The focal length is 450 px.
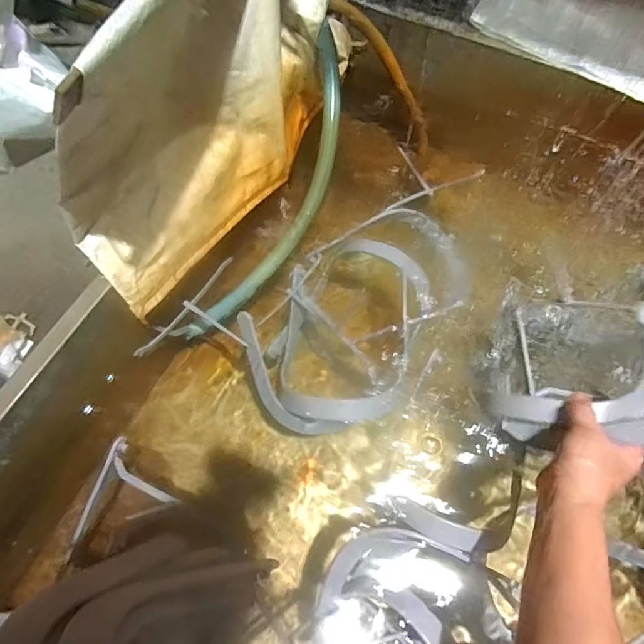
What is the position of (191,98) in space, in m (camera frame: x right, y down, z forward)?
(-0.140, -0.240, 0.482)

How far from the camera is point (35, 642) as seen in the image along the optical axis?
22.7cm

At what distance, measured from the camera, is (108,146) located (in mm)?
388

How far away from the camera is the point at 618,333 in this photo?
1.793 feet

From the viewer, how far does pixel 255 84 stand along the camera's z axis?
20.11 inches

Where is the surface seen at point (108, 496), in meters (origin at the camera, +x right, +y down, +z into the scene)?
(-0.268, 0.219, 0.564)

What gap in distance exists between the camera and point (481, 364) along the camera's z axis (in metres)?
0.53

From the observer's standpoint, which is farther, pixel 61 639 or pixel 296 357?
pixel 296 357

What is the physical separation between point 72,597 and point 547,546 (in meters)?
0.34

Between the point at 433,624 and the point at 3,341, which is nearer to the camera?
the point at 433,624

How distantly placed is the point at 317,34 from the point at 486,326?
0.44 meters

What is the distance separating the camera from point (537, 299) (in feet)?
1.85

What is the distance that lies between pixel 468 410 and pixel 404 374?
8.3 centimetres

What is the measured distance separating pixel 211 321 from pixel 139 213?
0.554 ft

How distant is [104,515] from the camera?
56.4cm

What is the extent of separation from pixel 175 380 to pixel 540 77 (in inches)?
25.90

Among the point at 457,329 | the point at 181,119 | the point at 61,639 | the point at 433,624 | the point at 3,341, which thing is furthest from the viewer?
the point at 3,341

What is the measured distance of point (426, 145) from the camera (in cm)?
73.9

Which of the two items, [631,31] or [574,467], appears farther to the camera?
[631,31]

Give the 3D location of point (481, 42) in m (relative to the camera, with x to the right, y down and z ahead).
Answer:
(0.223, -0.390, 0.627)

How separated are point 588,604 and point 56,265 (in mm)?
839

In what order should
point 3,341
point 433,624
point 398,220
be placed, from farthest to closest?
point 3,341 > point 398,220 > point 433,624

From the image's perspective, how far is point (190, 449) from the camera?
598 millimetres
